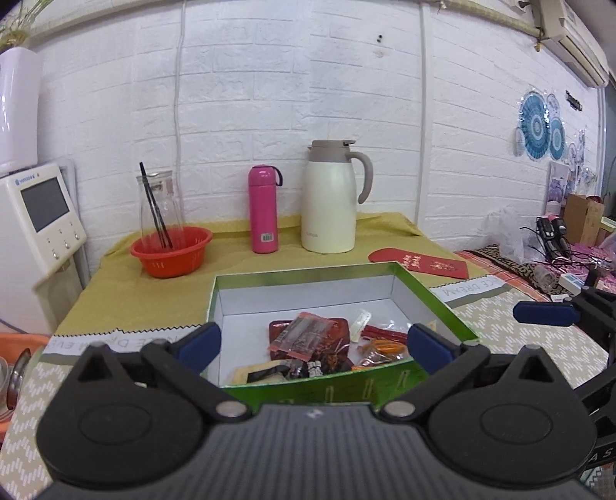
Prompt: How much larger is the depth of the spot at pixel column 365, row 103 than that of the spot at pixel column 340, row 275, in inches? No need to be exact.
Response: 10in

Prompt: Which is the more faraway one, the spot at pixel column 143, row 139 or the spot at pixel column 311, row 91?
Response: The spot at pixel column 311, row 91

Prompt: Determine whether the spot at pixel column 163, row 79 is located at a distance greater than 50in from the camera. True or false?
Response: False

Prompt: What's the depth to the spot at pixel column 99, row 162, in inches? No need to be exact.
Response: 20in

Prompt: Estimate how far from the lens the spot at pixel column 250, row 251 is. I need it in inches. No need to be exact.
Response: 26in

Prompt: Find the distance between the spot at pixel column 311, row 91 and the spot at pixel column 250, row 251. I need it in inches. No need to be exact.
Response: 17in

